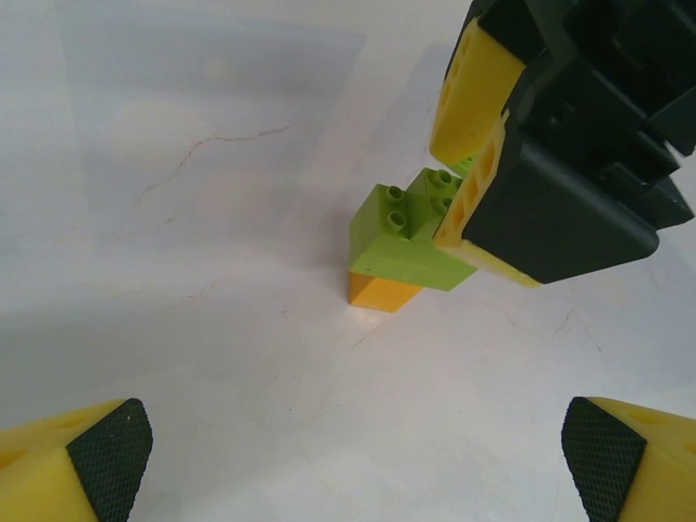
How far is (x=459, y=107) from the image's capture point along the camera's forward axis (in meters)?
0.190

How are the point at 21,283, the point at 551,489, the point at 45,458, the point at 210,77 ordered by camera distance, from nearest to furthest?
the point at 45,458 → the point at 21,283 → the point at 551,489 → the point at 210,77

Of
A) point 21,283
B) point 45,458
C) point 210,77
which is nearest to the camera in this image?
point 45,458

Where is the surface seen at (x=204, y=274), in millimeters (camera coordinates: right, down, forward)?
(-79, 8, 235)

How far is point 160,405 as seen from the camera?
0.196 meters

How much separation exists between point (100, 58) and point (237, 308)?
0.198 meters

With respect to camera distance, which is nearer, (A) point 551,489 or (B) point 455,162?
(B) point 455,162

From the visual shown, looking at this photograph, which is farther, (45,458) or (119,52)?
(119,52)

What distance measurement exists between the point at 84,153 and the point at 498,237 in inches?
9.25

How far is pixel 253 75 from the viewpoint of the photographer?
331 millimetres

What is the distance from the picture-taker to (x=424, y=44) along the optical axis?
460 mm

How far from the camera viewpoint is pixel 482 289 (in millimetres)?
311

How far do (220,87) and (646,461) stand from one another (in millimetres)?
323

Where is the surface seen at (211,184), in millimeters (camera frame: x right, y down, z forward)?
(-86, -47, 266)

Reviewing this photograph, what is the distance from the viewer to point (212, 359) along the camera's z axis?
21.5 cm

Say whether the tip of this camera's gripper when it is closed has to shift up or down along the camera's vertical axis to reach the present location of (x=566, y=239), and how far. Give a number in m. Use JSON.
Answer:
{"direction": "up", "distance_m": 0.041}

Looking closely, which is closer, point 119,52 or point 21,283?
point 21,283

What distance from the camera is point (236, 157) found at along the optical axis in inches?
11.22

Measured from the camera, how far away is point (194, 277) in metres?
0.232

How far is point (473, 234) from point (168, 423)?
15.9 centimetres

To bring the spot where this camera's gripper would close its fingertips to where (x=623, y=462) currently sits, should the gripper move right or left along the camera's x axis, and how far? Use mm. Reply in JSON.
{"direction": "right", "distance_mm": 47}

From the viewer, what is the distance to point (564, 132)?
0.342ft

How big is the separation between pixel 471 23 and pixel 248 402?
0.198 m

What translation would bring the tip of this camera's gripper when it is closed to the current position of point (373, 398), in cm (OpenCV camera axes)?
(1.2, 4.2, 14.4)

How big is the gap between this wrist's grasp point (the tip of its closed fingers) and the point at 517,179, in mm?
71

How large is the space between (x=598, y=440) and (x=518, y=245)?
60 millimetres

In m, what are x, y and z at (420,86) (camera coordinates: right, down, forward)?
(0.070, -0.169, 0.415)
